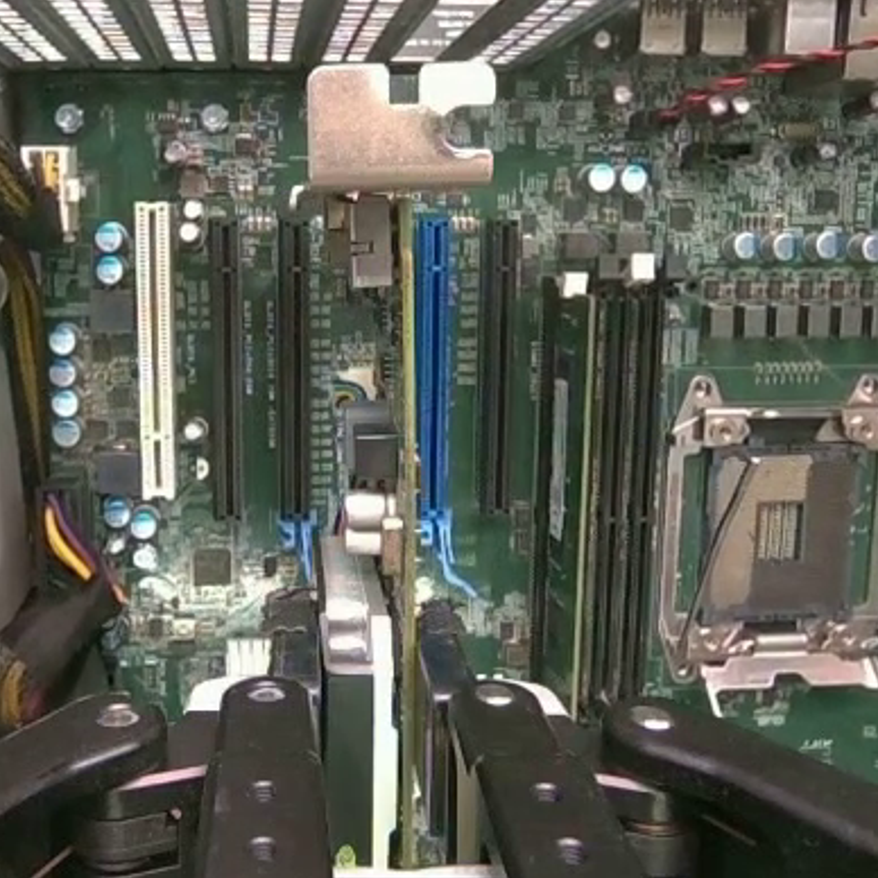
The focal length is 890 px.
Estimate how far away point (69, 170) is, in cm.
24.3
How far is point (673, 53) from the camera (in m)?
0.251
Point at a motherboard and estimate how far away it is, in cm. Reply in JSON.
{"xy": [682, 338], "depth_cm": 27.7}
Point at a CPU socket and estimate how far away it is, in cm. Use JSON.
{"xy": [777, 489], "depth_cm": 28.4}
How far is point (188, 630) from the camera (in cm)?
27.9
